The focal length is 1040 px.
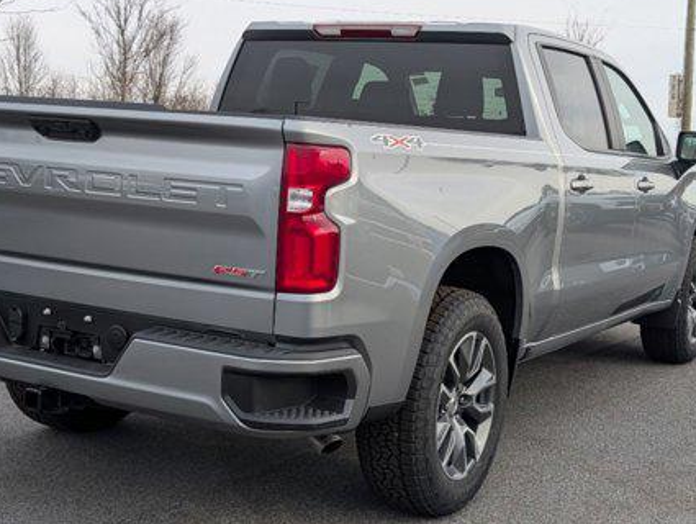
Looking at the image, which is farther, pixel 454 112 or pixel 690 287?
pixel 690 287

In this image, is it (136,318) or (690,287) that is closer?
(136,318)

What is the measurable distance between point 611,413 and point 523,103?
1939 mm

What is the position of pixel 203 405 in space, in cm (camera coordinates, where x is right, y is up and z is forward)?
(-45, -44, 318)

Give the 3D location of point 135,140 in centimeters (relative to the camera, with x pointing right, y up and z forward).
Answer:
(-69, 40, 334)

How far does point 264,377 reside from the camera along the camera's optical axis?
3138 millimetres

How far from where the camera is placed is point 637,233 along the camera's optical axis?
567 cm

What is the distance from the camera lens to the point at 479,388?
13.5 ft

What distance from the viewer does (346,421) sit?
327 cm

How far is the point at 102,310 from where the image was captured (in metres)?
3.44

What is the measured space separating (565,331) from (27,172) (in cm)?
271

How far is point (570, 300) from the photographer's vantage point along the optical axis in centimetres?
489

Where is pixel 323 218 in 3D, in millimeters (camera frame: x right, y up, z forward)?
(-75, 132, 3139)

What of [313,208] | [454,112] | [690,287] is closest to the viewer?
[313,208]

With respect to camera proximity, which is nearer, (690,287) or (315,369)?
(315,369)

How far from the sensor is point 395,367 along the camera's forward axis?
11.4 feet

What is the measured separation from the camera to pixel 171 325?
10.9 ft

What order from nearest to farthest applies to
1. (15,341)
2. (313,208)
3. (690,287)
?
(313,208), (15,341), (690,287)

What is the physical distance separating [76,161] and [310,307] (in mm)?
973

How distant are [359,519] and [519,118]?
1.92 m

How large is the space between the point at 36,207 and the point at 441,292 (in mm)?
1509

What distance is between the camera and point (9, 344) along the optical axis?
3.69m

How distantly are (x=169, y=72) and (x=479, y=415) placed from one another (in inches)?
1238
